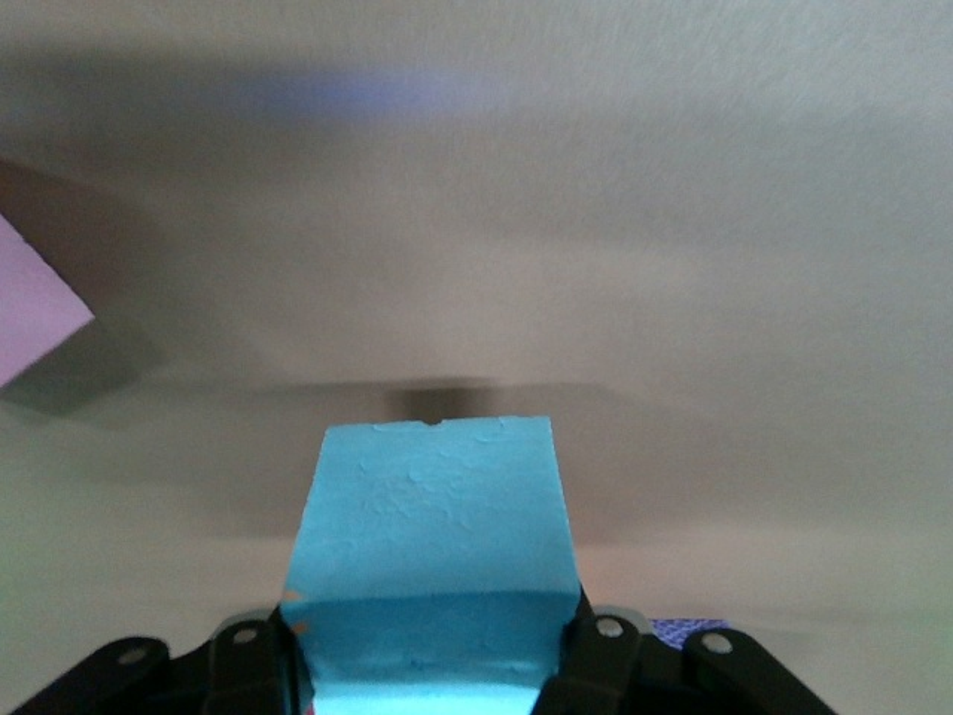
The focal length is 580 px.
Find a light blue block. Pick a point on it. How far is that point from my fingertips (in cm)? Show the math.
Where the fingertips would meet: pixel (442, 569), depth ≈ 16.4 cm
Light blue block: pixel (435, 580), depth ≈ 11.8 cm
Ahead = object depth − fingertip depth = 11.8 − 16.4 = -4.6 cm
Right of the fingertips ≈ 0.2 cm
Down from the fingertips ≈ -1.5 cm
Distance = √(ahead² + right² + down²) = √((-4.6)² + 0.2² + (-1.5)²) = 4.8 cm
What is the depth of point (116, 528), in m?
0.22
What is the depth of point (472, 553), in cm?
12.3
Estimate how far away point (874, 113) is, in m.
0.15
